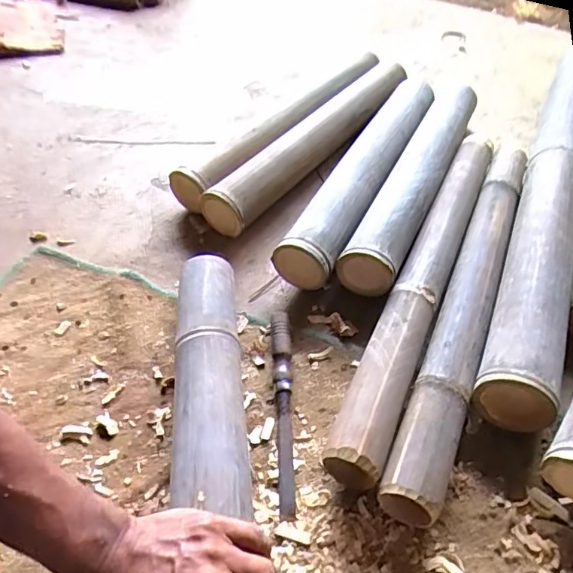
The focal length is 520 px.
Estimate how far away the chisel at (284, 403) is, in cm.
57.5
